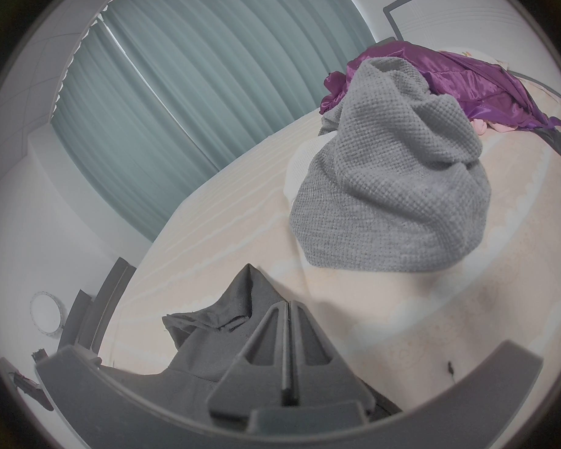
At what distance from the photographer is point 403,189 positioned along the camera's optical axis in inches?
2.85

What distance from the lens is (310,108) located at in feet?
3.373

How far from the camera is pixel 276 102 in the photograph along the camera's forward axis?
39.21 inches

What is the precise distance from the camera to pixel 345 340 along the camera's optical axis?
79mm

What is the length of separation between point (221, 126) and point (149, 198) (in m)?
1.224

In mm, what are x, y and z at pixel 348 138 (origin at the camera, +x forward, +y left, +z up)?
(89, -43, 56)

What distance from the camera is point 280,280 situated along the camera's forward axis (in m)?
0.138

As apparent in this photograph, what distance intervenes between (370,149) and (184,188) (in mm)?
1740

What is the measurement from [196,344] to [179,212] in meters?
0.947

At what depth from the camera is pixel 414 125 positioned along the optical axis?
66 millimetres

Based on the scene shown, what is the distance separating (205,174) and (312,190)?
58.15 inches

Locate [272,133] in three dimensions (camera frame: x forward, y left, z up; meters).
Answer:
(1.143, 0.069, 0.719)

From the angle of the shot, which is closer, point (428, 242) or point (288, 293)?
point (428, 242)

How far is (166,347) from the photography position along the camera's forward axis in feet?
0.517

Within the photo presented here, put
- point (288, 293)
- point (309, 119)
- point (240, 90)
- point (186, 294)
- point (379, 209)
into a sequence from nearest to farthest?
point (379, 209) → point (288, 293) → point (186, 294) → point (309, 119) → point (240, 90)

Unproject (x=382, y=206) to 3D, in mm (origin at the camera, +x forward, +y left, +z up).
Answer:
(86, -63, 11)

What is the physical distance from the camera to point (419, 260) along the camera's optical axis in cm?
6.9

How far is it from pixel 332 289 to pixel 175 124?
1.596 metres

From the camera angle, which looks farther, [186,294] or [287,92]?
[287,92]

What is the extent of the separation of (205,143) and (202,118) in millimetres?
207

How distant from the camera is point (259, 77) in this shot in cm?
87.8

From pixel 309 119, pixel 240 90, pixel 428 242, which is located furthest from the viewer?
pixel 240 90

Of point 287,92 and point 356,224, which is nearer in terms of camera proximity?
point 356,224
